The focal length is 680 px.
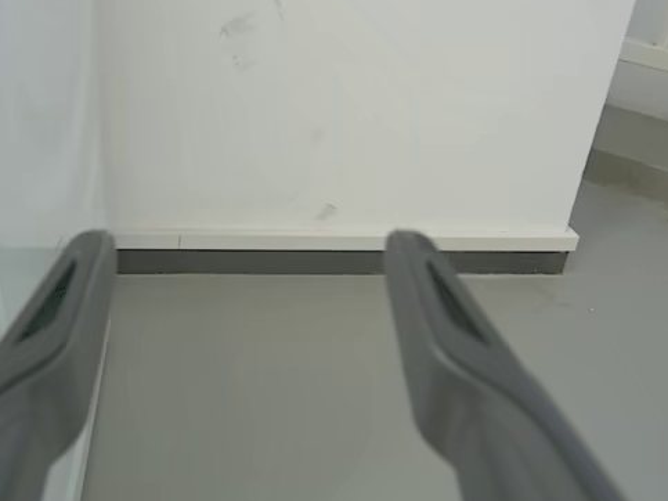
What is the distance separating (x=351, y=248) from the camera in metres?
1.018

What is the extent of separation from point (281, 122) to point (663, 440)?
0.589 m

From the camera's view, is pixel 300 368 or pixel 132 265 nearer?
pixel 300 368

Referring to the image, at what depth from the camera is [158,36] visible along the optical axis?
32.51 inches

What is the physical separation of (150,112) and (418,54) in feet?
1.174

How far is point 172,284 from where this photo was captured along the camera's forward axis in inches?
39.00

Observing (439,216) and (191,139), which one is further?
(439,216)

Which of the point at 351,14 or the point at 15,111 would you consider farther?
the point at 351,14

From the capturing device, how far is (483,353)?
90mm

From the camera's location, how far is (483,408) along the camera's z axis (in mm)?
84

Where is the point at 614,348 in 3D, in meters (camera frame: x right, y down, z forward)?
(0.370, 0.128, 0.974)

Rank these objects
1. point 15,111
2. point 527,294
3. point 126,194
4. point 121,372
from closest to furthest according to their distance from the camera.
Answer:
point 15,111, point 121,372, point 126,194, point 527,294

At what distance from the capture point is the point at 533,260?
42.97 inches

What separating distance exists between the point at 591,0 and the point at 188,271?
65.8 centimetres

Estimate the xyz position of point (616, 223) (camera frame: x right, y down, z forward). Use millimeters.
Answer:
(493, -51, 1280)

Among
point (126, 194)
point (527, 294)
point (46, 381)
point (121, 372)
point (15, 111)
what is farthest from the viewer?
point (527, 294)

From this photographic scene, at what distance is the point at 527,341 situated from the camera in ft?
3.163

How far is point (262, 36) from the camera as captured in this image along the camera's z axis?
0.847 metres

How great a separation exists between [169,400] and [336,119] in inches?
16.60

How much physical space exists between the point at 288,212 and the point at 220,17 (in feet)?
0.951

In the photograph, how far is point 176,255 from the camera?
99.4 centimetres

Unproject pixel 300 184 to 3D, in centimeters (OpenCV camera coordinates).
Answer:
(-4.7, -9.4, 96.0)

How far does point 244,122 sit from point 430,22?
27.0cm
